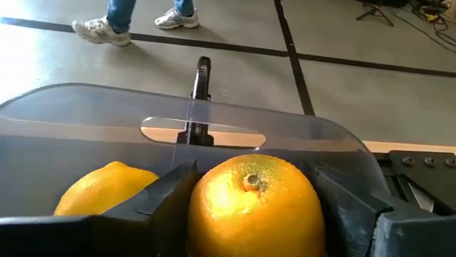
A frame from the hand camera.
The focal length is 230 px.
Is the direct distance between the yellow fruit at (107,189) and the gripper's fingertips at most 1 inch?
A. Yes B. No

B

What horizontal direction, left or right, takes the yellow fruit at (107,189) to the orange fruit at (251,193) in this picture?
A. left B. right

B

